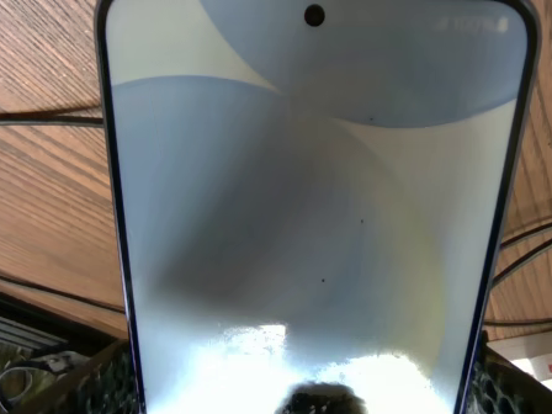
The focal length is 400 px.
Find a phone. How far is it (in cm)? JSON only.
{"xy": [316, 117], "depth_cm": 6.4}
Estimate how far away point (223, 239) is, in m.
0.073
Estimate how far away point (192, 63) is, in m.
0.062
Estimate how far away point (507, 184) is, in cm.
6.8
